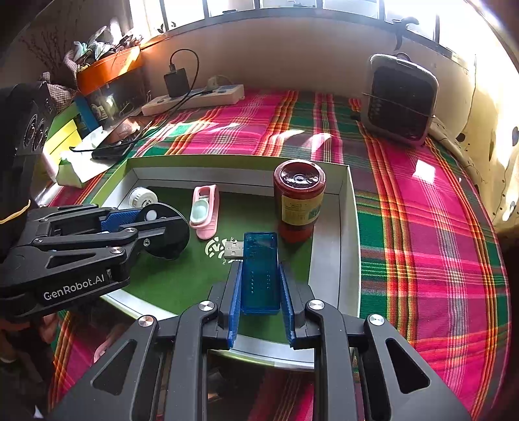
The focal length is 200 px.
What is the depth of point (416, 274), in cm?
12.1
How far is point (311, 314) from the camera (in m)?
0.074
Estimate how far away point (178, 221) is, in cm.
13.7
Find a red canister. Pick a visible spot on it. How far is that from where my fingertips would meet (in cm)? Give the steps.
Where the fingertips would meet: at (259, 272), depth ≈ 12.9 cm
Red canister: at (300, 181), depth ≈ 11.1 cm
Forward = object depth - fingertip depth = 11.1 - 12.9 = -1.8 cm
Right of the fingertips ≈ 2.3 cm
Down from the fingertips ≈ -5.7 cm
Distance = √(forward² + right² + down²) = √((-1.8)² + 2.3² + (-5.7)²) = 6.4 cm
